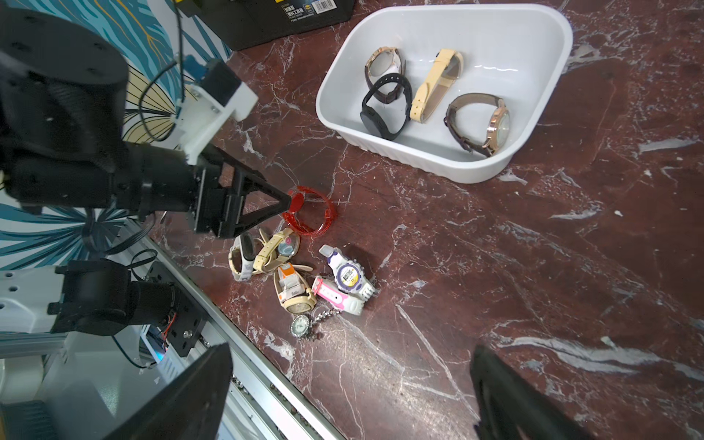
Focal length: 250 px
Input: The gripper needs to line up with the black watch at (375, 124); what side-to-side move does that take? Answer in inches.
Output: right by 1.3
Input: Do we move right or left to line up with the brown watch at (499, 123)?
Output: right
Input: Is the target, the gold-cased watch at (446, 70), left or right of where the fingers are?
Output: right
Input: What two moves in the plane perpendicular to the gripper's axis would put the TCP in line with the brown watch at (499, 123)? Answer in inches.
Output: right by 5.8, up by 2.2
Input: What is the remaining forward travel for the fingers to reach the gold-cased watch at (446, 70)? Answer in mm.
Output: 284
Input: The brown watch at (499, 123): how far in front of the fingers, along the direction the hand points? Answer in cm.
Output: 19.2
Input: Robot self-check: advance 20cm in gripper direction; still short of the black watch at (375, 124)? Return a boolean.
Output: true
